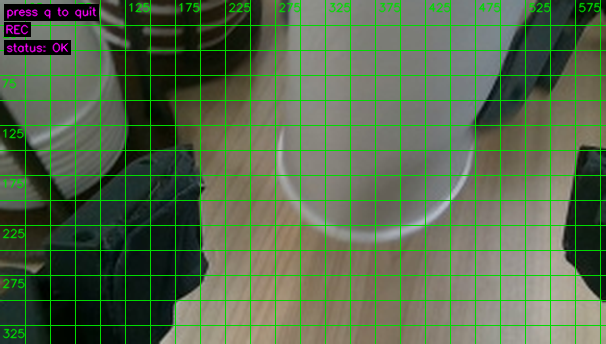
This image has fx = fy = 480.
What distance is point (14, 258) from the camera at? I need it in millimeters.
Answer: 201 millimetres
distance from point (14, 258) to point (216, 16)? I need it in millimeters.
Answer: 139 millimetres
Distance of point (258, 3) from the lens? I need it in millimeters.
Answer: 279 millimetres
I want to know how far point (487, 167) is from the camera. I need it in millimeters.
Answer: 263 millimetres
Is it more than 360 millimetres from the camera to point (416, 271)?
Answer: no
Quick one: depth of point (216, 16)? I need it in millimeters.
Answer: 241 millimetres
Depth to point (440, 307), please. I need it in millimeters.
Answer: 221 millimetres
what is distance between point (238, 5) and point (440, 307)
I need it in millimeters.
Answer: 181 millimetres
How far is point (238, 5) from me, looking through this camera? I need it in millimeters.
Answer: 251 millimetres
